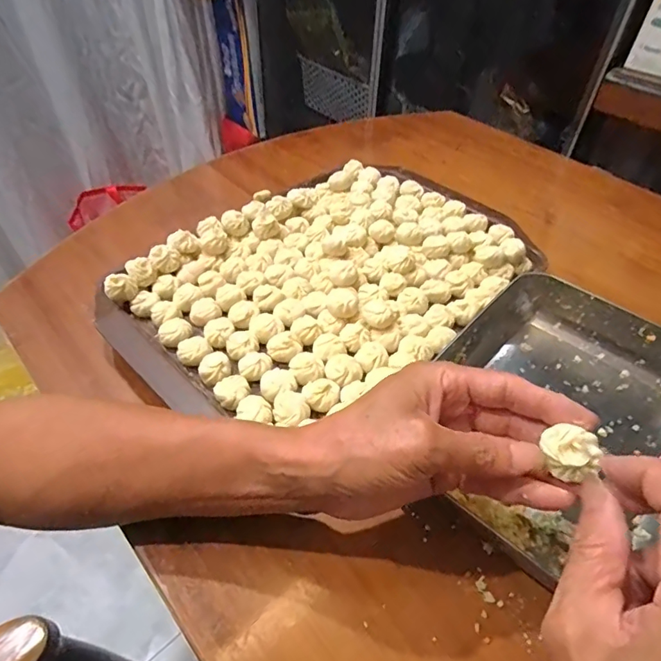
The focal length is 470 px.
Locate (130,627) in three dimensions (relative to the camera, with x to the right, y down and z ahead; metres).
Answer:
(-0.425, 0.631, 0.997)

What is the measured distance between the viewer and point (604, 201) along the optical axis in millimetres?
669

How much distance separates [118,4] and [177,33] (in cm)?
16.4

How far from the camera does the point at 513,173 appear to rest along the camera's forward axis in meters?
0.690

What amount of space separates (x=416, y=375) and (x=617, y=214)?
55.6 centimetres

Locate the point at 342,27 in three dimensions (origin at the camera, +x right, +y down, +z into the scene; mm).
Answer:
(29, -736, 1139)

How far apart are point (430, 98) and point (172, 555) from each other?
3.440 ft

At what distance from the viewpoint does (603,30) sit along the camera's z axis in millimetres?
865

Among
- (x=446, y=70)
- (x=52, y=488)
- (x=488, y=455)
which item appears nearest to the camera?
(x=488, y=455)

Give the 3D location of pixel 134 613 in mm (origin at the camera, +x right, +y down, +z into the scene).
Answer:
(-424, 613, 1014)

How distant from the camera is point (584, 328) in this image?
440mm

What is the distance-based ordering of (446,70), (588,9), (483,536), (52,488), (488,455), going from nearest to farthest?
1. (488,455)
2. (52,488)
3. (483,536)
4. (588,9)
5. (446,70)

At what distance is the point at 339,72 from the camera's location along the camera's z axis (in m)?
1.242

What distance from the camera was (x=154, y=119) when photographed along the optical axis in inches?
57.80

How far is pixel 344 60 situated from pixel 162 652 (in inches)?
55.90

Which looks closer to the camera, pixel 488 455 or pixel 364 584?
pixel 488 455

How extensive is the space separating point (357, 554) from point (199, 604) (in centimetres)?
10.3

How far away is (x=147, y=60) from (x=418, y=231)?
4.162 feet

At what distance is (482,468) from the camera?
0.789 ft

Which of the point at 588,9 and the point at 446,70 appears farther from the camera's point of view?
the point at 446,70

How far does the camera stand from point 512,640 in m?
0.278

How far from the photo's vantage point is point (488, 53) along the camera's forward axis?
0.942 metres
